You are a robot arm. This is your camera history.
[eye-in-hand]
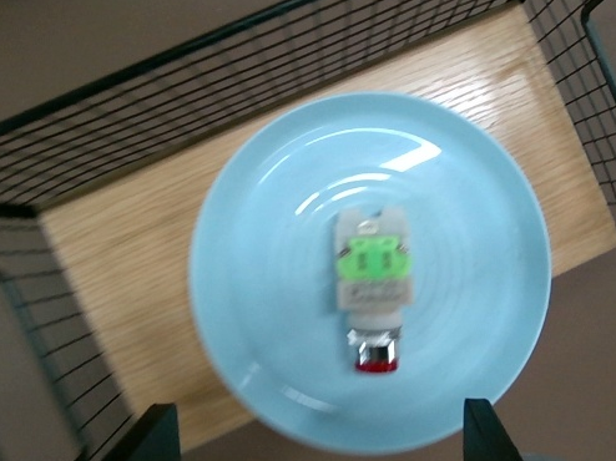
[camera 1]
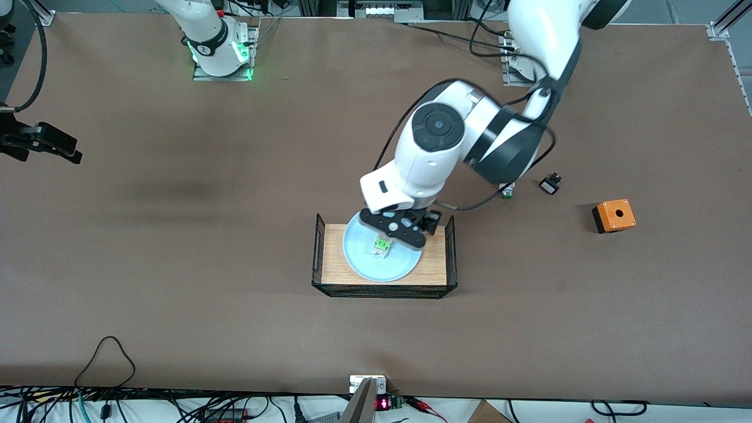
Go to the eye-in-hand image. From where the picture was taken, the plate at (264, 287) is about 260 mm away.
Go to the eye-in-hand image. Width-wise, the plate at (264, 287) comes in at 185 mm.
